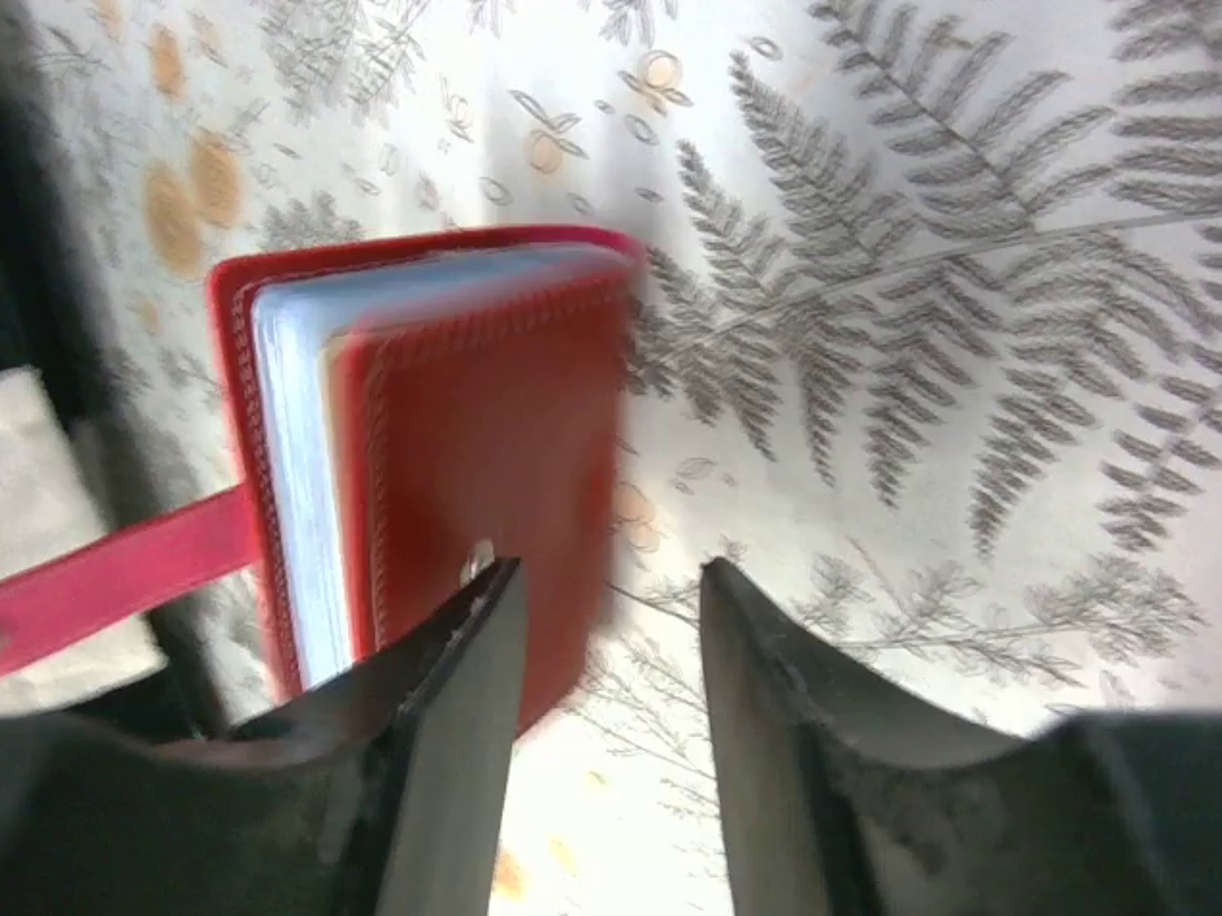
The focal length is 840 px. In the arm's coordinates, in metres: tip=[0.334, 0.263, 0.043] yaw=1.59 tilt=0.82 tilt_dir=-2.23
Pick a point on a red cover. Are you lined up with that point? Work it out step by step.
Red cover: at (478, 389)
Where the gripper would land if lowered straight down: (726, 504)
Error right in the picture ~ -0.017 m
Error up in the picture ~ 0.034 m
Picture right, in the arm's axes = (cos(yaw), sin(yaw)) = (cos(1.59), sin(1.59)) = (-0.019, 1.000)
Picture up, in the arm's axes = (-sin(yaw), cos(yaw)) = (-1.000, -0.019)
Move = error right * picture right + error up * picture up = -0.017 * (-0.019, 1.000) + 0.034 * (-1.000, -0.019) = (-0.034, -0.018) m
Goal = tip + move = (0.334, 0.263) + (-0.034, -0.018) = (0.300, 0.245) m
Length of the move = sqrt((-0.034)**2 + (-0.018)**2) = 0.038 m
Lined up (within 0.02 m)? 0.038 >= 0.02, so no
